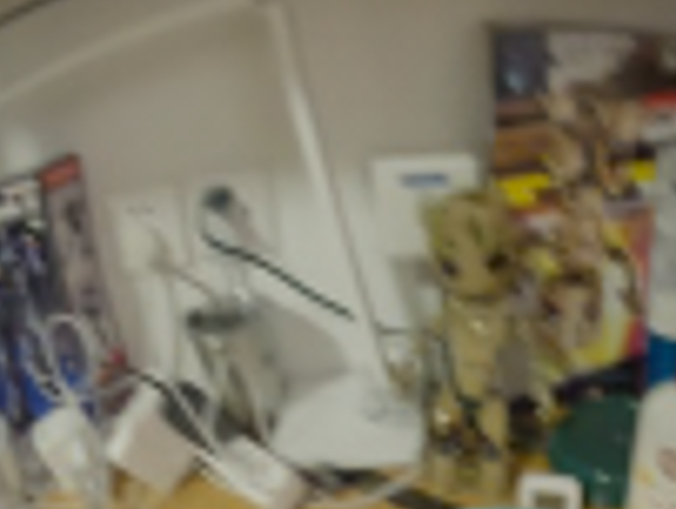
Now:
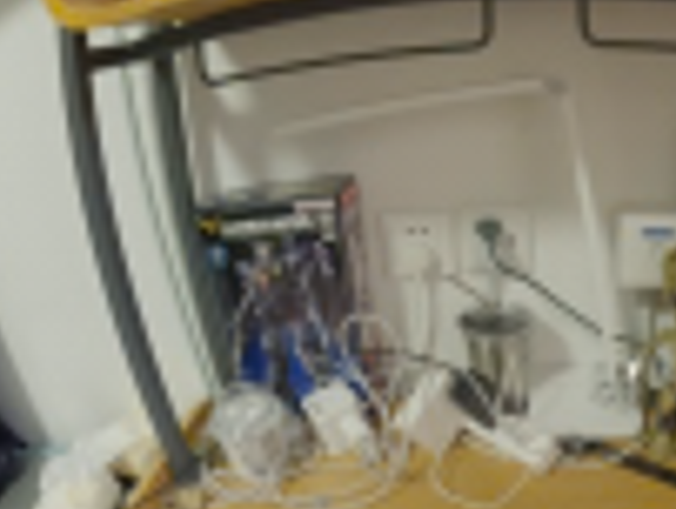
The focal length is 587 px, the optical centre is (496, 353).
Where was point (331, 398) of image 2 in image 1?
[60, 423]
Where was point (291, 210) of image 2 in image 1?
[1, 198]
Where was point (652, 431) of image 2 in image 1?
[430, 455]
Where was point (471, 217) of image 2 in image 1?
[198, 188]
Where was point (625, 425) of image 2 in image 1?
[400, 448]
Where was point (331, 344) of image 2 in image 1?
[55, 359]
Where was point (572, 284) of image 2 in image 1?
[332, 264]
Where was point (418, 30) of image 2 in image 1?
out of view
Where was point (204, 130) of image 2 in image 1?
out of view
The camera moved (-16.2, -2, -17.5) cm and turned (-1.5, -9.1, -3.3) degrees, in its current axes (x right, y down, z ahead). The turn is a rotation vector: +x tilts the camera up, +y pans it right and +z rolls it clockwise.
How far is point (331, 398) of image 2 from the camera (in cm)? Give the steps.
Same point in image 1: (60, 423)
Lens distortion: too large to triangulate
Depth by eye ~ 70.4 cm
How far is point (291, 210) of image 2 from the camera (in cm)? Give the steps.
Same point in image 1: (1, 198)
Lens distortion: too large to triangulate
Depth by eye ~ 62.2 cm
